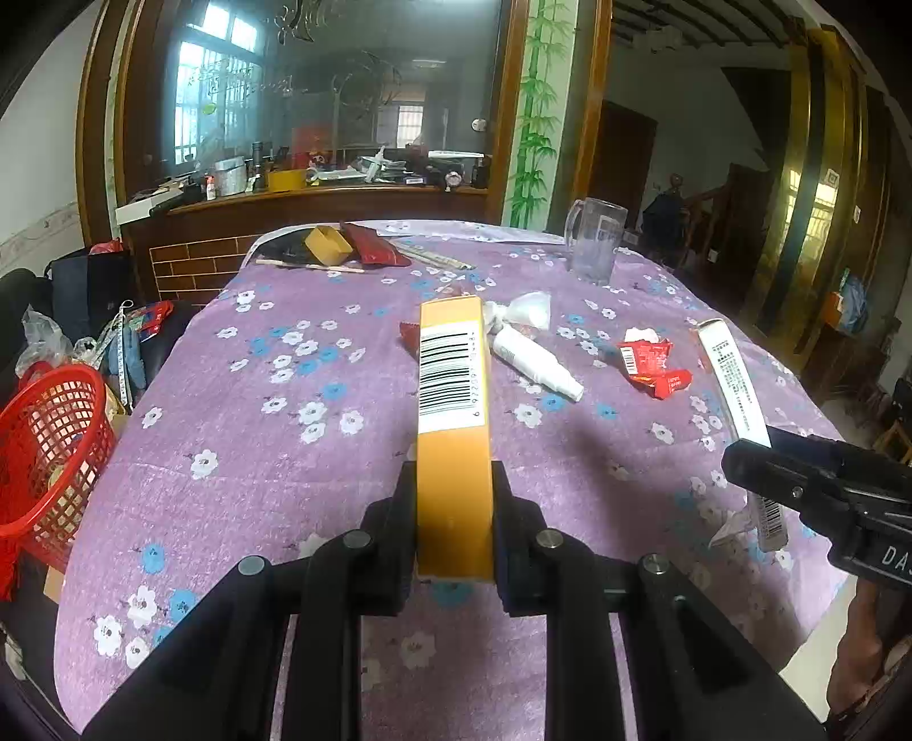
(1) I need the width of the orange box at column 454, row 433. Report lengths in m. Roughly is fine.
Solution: 0.02
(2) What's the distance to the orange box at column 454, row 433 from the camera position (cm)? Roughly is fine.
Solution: 11
